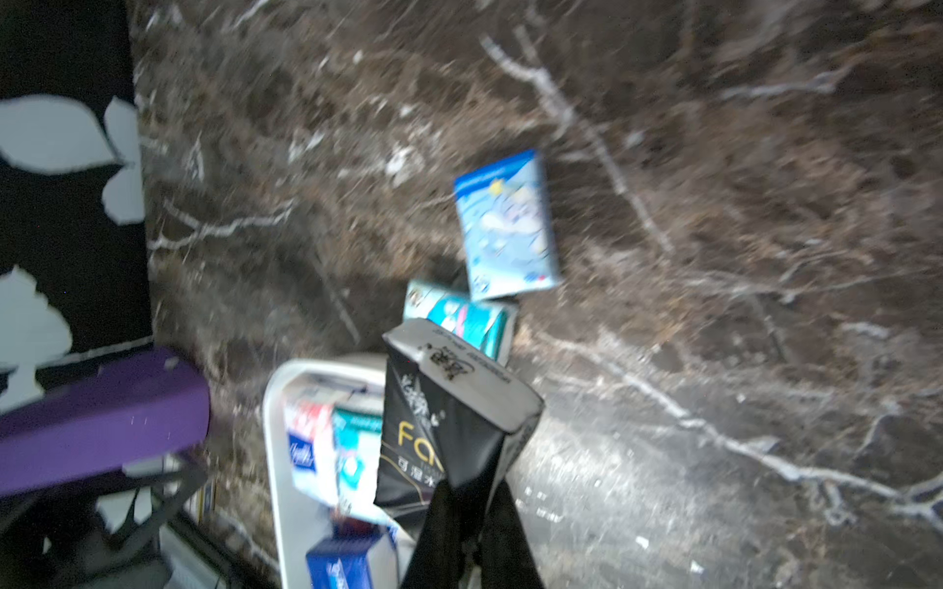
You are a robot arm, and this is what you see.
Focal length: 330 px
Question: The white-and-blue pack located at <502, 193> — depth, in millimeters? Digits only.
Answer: 191

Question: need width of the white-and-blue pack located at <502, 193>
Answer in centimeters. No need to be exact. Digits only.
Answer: 5

